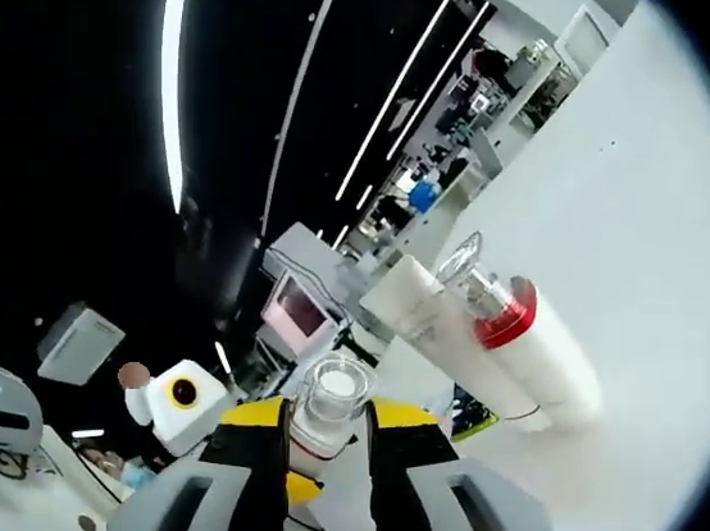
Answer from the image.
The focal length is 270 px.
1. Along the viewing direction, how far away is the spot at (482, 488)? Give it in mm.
41
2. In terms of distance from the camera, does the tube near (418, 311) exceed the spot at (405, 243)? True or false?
False
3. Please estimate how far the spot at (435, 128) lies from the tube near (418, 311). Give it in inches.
212.0
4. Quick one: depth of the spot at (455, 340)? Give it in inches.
6.2
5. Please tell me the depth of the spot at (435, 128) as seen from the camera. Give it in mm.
4587
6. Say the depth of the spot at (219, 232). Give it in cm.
70.2
